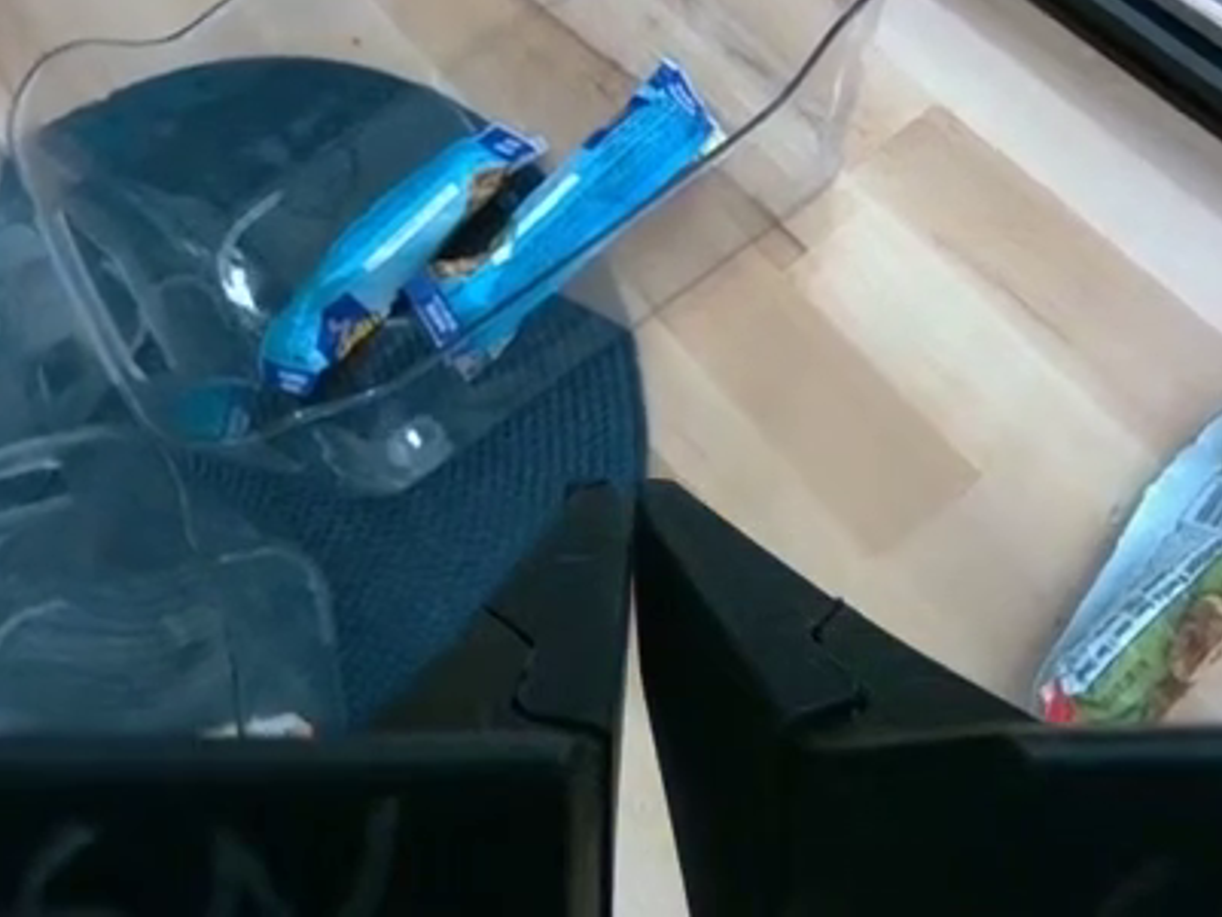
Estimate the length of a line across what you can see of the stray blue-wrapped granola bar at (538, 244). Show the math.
Real span ≈ 12.9 cm
Endpoints: (433, 337), (699, 104)
Apparent span = √((699 − 433)² + (337 − 104)²) = 354 px
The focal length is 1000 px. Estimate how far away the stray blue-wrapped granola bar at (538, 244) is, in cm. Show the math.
Distance = focal length × real span ÷ apparent span = 1000 × 12.9 ÷ 354 = 36.4 cm
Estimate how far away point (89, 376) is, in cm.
40.1
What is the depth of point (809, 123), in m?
0.372
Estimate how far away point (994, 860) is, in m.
0.040
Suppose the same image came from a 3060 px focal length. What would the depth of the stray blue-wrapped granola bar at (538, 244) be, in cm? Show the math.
Distance = focal length × real span ÷ apparent span = 3060 × 12.9 ÷ 354 = 111.5 cm
